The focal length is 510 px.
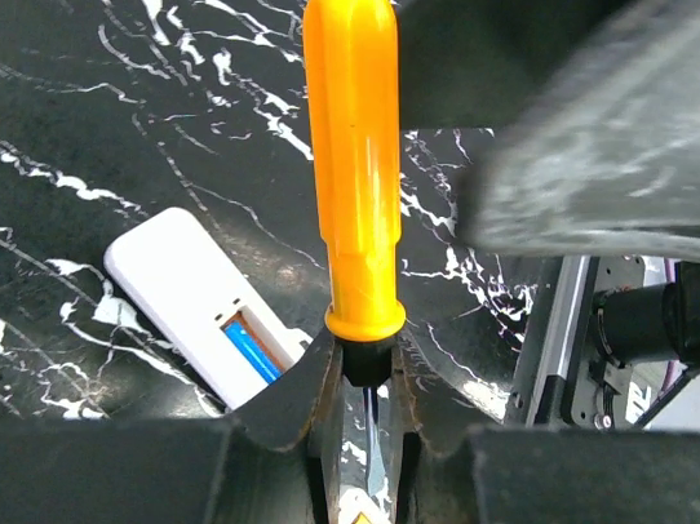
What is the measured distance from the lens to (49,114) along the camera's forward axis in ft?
0.810

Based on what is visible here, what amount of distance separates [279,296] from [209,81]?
0.428 feet

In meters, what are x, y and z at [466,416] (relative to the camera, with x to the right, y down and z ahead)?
(0.019, 0.025, 0.081)

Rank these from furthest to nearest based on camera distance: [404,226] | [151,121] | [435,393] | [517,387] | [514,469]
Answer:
[517,387] → [404,226] → [151,121] → [435,393] → [514,469]

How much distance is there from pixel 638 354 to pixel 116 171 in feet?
1.288

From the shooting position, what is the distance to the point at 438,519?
5.7 centimetres

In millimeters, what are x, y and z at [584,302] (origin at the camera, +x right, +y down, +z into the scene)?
(204, 35, 427)

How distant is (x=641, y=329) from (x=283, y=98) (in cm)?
31.8

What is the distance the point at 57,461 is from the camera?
0.033 metres

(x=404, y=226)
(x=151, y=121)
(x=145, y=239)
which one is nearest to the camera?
(x=145, y=239)

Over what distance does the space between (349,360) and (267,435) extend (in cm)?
5.4

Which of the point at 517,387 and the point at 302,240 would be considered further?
the point at 517,387

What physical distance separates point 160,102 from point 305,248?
0.112 meters

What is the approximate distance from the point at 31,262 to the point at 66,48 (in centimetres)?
11.2

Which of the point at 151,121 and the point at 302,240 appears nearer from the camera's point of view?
the point at 151,121

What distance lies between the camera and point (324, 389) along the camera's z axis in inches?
3.81

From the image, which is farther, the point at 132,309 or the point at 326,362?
the point at 132,309

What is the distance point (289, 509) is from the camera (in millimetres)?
60

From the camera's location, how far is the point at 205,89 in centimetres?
29.3

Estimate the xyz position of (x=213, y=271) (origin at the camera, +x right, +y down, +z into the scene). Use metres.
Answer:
(-0.066, 0.005, 0.249)

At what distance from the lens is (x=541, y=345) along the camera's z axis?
40.3 cm

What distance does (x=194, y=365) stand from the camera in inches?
9.34

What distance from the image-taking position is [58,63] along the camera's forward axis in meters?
0.255
